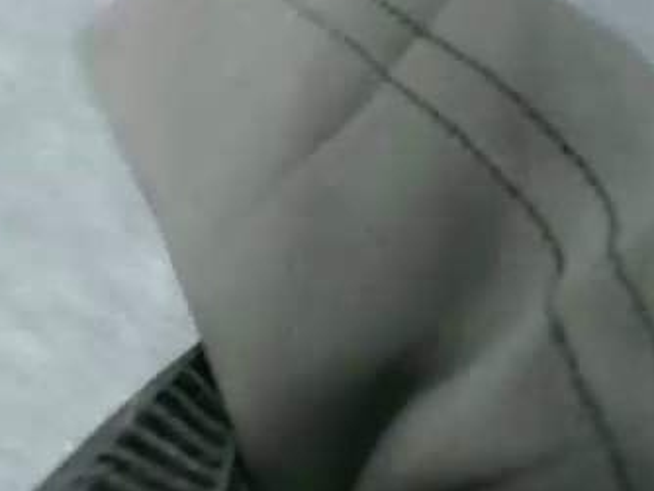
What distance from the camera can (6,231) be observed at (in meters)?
0.354

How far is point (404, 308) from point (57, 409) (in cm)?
24.3

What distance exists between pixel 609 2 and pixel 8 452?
0.266 m

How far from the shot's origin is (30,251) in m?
0.349

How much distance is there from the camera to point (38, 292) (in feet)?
1.133

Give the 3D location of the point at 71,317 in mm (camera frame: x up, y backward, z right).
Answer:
(-26, -339, -94)

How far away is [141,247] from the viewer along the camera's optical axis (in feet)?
1.094

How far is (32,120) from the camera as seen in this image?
14.12 inches

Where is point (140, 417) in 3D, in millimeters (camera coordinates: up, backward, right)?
(-19, -102, -21)

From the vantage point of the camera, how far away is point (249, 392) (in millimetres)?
116

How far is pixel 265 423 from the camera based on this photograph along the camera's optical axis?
0.373ft

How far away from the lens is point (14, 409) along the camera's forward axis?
0.341 metres

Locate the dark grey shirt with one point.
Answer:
[449,225]
